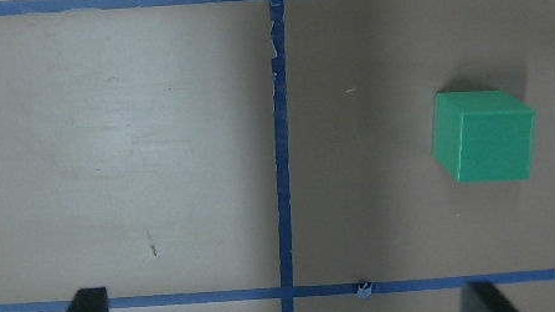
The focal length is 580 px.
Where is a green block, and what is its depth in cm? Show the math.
Position in the image: (481, 136)
Edges: (433, 136), (534, 136)
Apparent size = 534 - 433 = 101 px
Real size ~ 6.5 cm
Distance from the camera = focal length * real size / apparent size = 580 * 6.5 / 101 = 37.3 cm
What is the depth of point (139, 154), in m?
0.427
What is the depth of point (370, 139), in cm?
42.6
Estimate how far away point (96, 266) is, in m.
0.452
